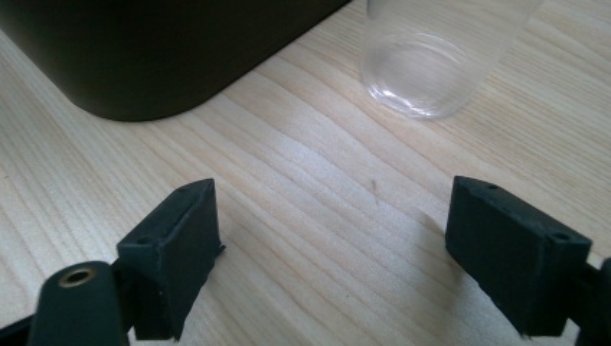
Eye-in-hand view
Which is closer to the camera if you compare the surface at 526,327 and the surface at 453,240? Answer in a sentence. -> In this photo, of the surface at 526,327 and the surface at 453,240, the one closer to the camera is the surface at 526,327.
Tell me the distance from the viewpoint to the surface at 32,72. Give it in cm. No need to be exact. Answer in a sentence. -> The image puts the surface at 32,72 at a depth of 14 centimetres.
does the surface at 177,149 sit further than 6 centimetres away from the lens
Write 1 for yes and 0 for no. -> 1
